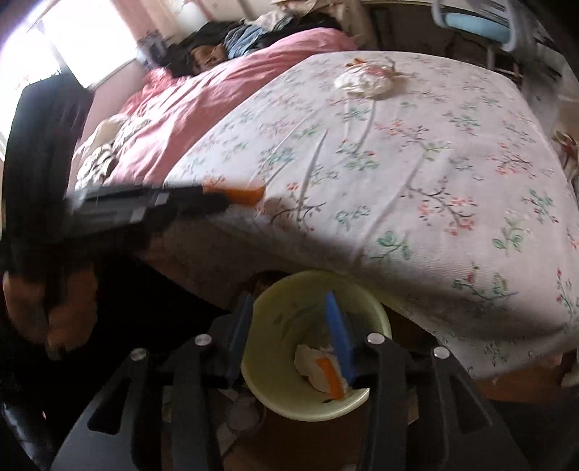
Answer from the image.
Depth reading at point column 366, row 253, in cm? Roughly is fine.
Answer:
Roughly 14 centimeters.
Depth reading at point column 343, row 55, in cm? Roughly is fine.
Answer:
Roughly 36 centimeters.
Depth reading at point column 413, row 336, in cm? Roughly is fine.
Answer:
Roughly 39 centimeters.
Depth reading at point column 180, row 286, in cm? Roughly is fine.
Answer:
Roughly 39 centimeters.
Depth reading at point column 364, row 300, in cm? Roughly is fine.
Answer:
Roughly 29 centimeters.
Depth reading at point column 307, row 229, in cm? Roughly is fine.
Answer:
Roughly 16 centimeters.
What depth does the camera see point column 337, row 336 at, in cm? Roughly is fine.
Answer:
Roughly 9 centimeters.
